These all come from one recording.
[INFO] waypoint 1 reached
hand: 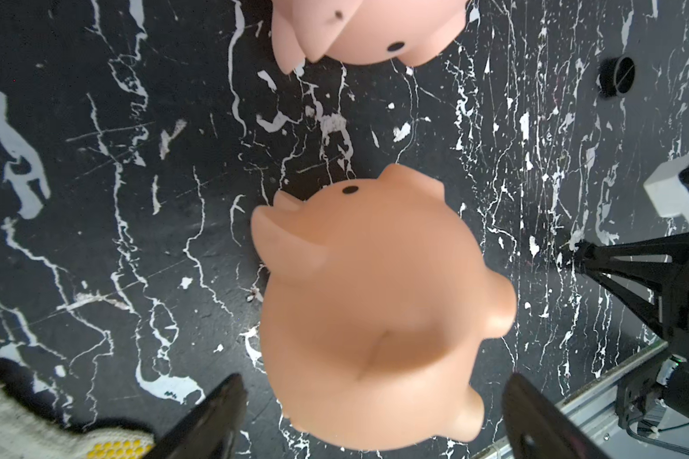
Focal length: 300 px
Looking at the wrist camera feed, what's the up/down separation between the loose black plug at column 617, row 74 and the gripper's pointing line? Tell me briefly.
Roughly 8 cm up.
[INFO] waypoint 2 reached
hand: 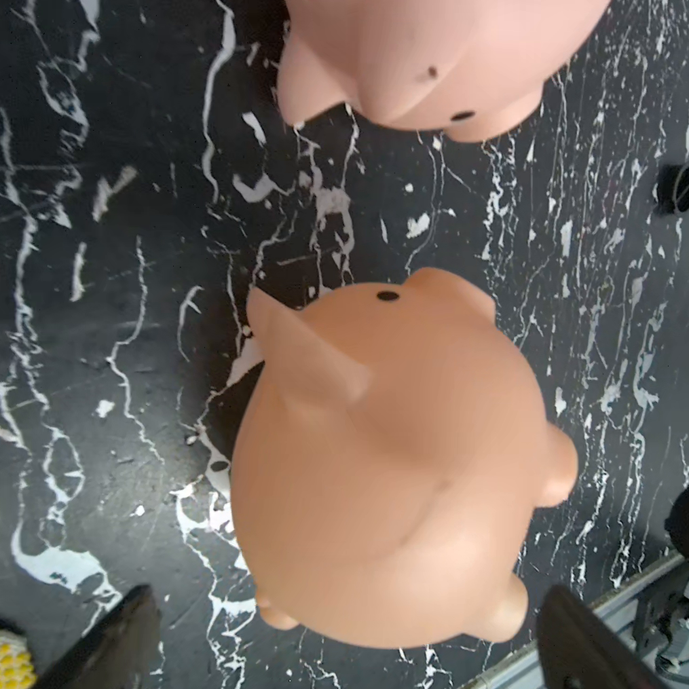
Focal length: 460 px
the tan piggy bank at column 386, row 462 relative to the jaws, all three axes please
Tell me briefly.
You'd move 1 cm to the right, 1 cm up and 3 cm forward.
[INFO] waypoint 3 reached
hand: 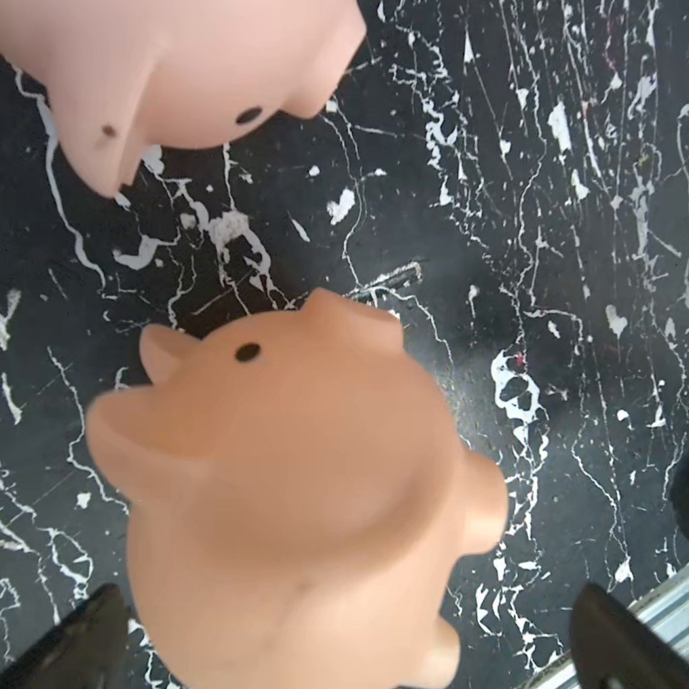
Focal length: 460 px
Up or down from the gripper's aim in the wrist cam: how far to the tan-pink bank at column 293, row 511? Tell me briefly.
Go 1 cm up.
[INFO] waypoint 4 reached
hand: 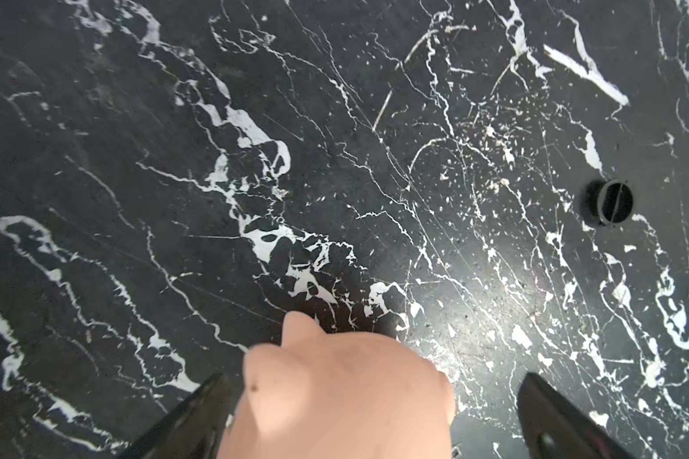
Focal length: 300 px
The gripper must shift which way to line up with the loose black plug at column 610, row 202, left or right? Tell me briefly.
Right, judging by the image.
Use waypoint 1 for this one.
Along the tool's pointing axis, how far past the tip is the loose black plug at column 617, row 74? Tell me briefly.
Estimated 23 cm.
